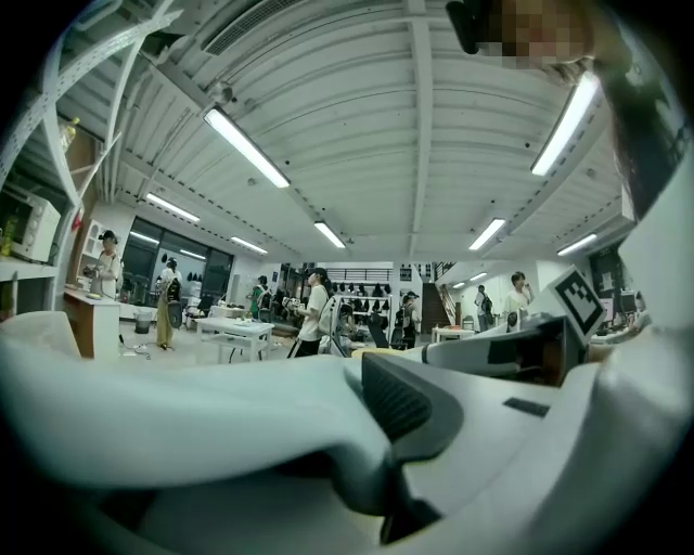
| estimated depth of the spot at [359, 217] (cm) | 313 |
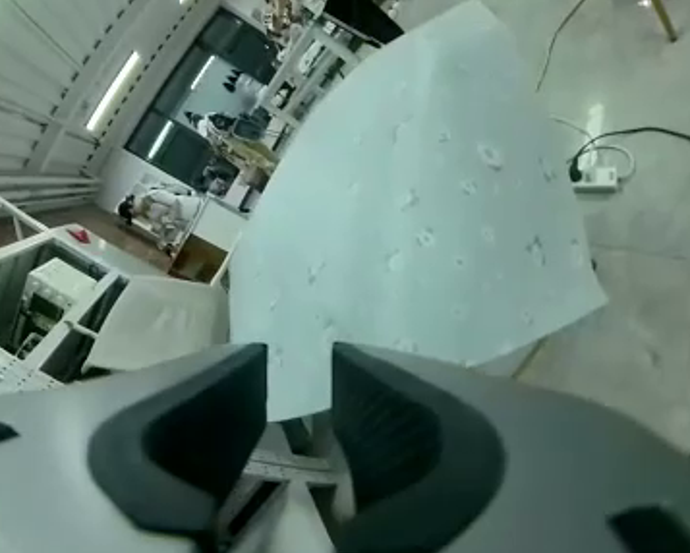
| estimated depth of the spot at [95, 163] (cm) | 336 |
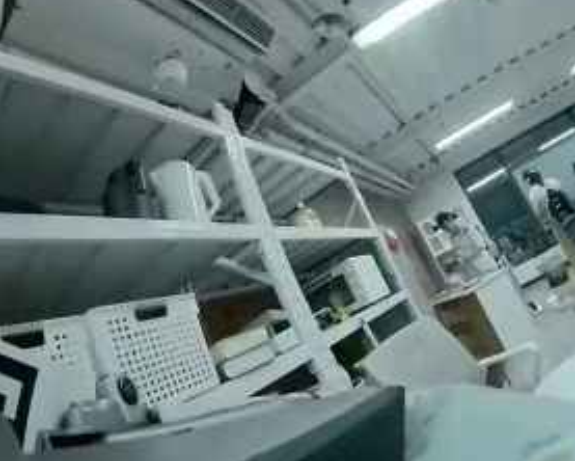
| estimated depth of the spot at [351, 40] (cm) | 178 |
